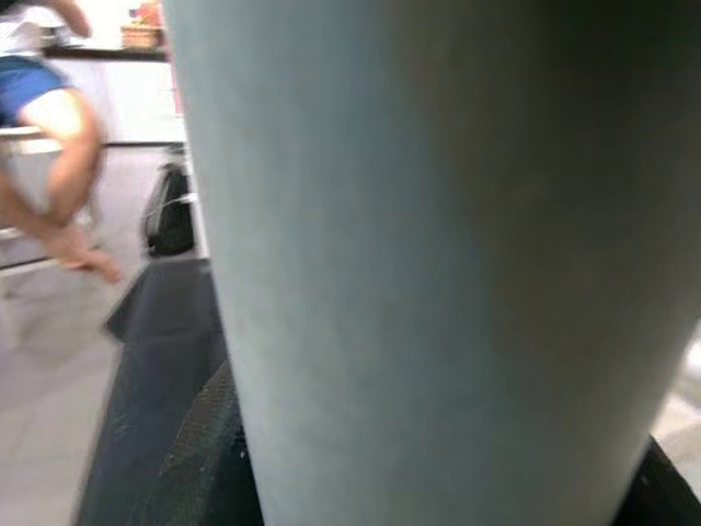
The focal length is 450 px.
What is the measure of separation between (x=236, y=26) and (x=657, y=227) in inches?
1.73

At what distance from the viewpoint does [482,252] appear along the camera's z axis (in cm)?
4.3

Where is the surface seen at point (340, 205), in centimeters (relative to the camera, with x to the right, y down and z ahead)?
(-0.1, -0.5, 4.3)

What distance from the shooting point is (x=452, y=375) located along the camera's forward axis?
4.8 centimetres

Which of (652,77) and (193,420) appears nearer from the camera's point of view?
(652,77)

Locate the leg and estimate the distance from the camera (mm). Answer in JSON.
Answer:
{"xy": [439, 273], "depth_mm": 44}

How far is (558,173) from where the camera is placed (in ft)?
0.132

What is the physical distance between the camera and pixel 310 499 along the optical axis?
0.060m

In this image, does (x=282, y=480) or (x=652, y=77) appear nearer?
(x=652, y=77)

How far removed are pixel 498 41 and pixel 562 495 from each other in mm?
54

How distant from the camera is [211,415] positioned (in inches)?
2.48

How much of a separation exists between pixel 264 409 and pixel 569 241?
41 millimetres

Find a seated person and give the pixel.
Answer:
(54, 133)

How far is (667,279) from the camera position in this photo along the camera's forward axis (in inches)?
1.83

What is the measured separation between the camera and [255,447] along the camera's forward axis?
2.42 inches

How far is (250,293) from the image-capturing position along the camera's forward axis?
5.2 cm

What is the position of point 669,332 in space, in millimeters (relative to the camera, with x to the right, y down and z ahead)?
(36, 8, 51)
